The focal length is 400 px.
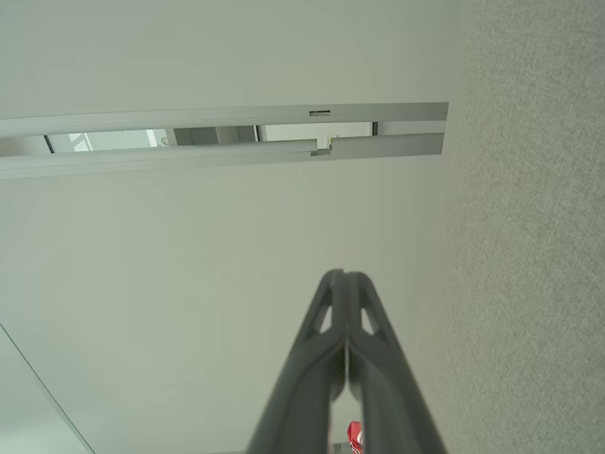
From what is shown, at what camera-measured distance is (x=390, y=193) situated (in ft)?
2.545

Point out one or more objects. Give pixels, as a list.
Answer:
- red garment (355, 437)

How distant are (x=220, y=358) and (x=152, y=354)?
163 millimetres

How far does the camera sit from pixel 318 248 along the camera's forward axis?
0.839 m

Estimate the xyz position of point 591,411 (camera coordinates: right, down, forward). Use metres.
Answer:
(0.139, 0.089, 0.174)

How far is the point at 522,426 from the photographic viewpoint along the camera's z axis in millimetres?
234

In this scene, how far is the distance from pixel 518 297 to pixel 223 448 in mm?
1196

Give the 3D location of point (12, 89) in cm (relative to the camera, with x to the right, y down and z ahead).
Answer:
(-47.2, -22.4, 68.3)

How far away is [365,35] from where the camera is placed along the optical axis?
627 mm

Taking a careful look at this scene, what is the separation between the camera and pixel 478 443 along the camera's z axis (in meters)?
0.302

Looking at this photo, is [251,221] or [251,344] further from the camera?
[251,344]

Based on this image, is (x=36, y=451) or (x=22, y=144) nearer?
(x=22, y=144)

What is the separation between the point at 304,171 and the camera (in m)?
0.756

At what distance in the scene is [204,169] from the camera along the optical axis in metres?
0.758

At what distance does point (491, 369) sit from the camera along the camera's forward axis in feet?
0.914

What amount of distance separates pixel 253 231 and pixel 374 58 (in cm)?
39.4

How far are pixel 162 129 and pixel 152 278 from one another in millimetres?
330

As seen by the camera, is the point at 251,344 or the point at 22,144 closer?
the point at 22,144
